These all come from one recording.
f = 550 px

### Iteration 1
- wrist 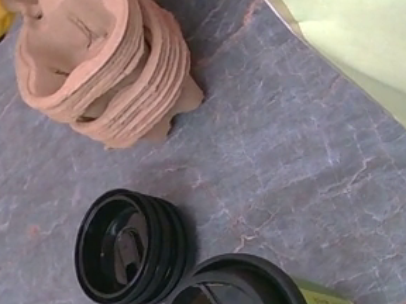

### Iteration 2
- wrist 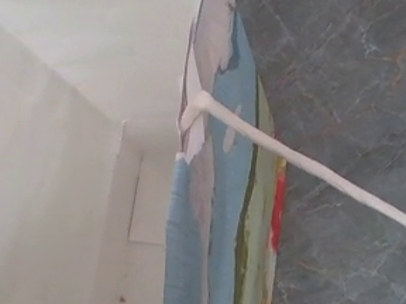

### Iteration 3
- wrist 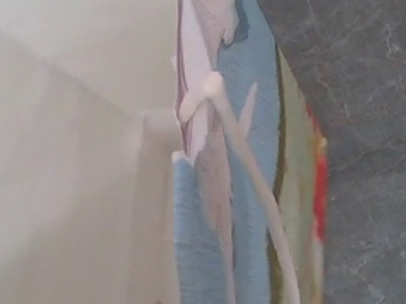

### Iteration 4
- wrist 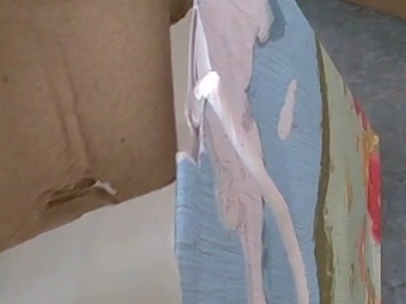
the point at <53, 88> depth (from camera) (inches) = 4
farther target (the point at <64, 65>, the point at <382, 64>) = point at <382, 64>
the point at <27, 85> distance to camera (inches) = 4
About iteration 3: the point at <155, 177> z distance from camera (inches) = 14
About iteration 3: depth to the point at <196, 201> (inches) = 4
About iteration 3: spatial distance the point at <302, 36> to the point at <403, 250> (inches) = 7
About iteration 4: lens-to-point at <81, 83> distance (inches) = 4
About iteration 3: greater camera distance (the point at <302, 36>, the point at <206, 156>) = point at <302, 36>
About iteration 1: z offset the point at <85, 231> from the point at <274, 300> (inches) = 7
